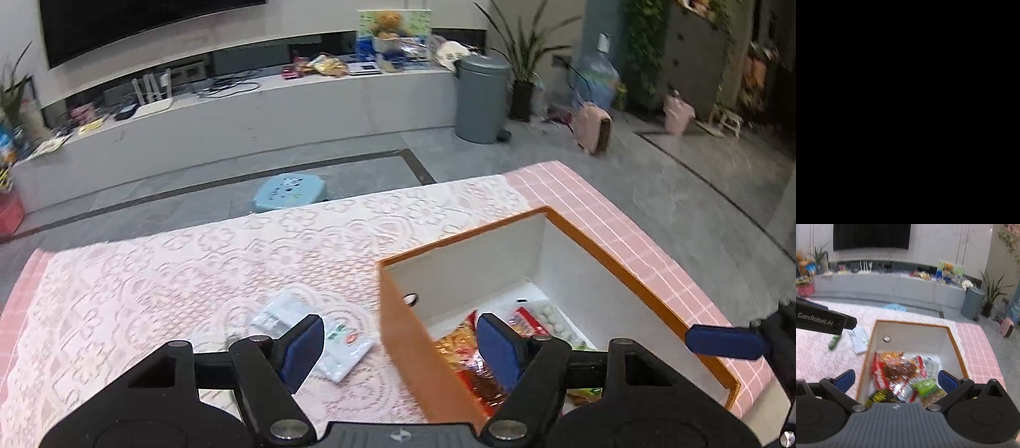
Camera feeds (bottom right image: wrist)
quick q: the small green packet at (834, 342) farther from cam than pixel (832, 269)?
No.
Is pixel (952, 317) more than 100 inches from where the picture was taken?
No.
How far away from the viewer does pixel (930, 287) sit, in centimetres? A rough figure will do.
157 centimetres from the camera.
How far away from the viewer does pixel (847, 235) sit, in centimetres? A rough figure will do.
I'd estimate 129 centimetres.
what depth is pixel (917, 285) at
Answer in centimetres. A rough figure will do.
Estimated at 159 centimetres.
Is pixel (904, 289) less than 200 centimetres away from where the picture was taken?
Yes.
